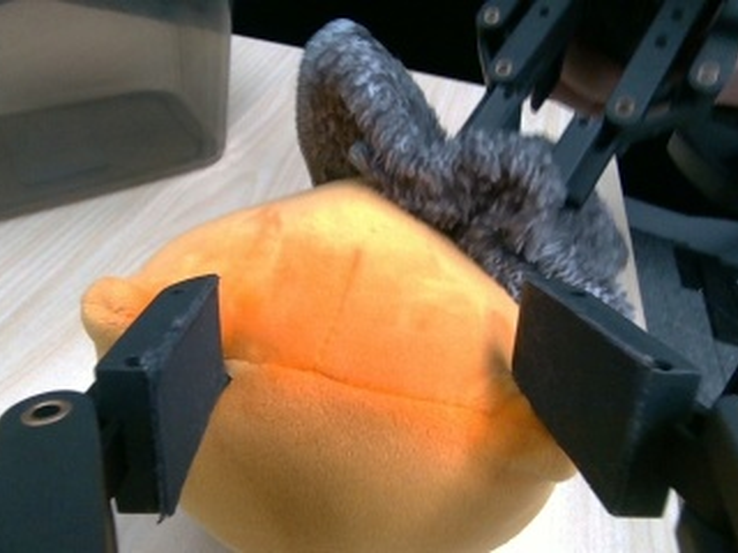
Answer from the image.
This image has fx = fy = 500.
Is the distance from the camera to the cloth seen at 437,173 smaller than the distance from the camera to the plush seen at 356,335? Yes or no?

no

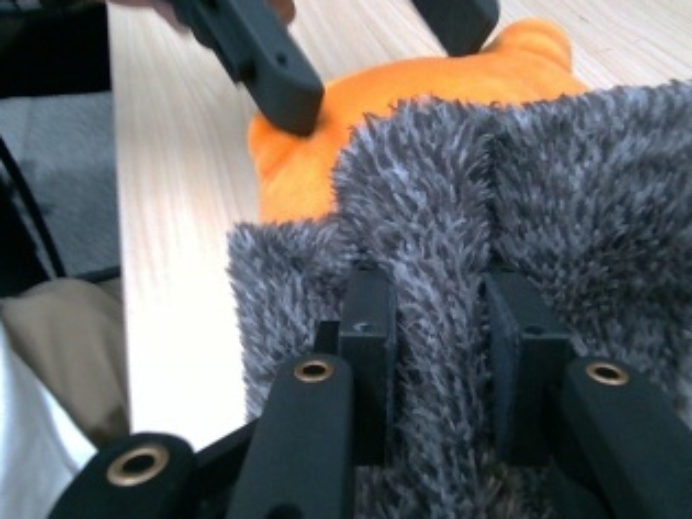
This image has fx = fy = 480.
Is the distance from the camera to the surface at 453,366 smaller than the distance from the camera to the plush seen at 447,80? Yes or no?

yes

